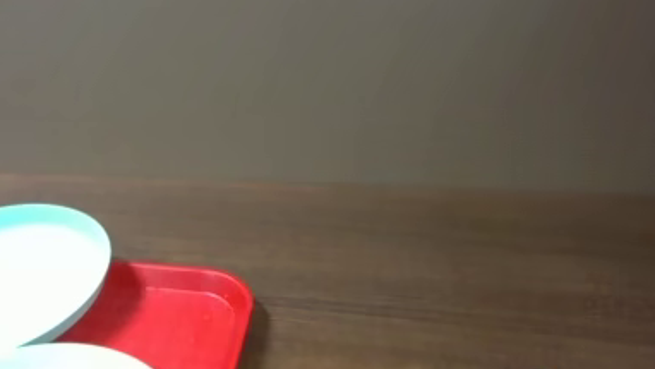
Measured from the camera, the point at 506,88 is 0.583 m away.
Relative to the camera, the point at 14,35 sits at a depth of 0.571 m.
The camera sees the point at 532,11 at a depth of 0.551 m.
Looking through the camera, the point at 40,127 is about 0.615 m away.
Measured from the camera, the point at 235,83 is 0.587 m away.
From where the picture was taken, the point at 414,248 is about 0.508 m away.
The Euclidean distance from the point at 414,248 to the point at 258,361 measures 0.198 m.
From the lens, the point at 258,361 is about 0.363 m away.
